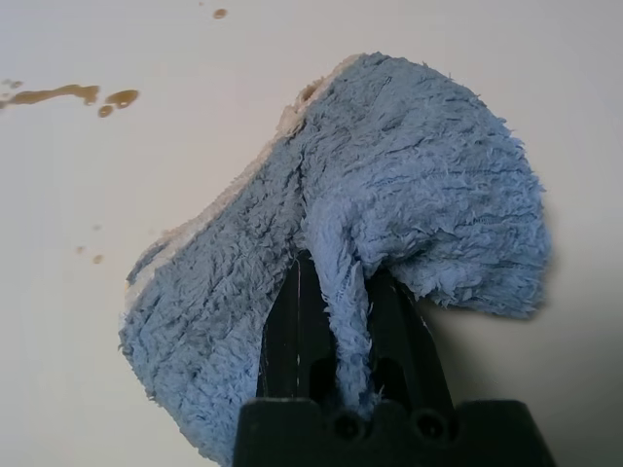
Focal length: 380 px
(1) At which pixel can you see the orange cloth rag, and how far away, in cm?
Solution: No orange cloth rag in view, so I can't say.
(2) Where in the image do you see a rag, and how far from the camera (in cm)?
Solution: (389,215), 10 cm
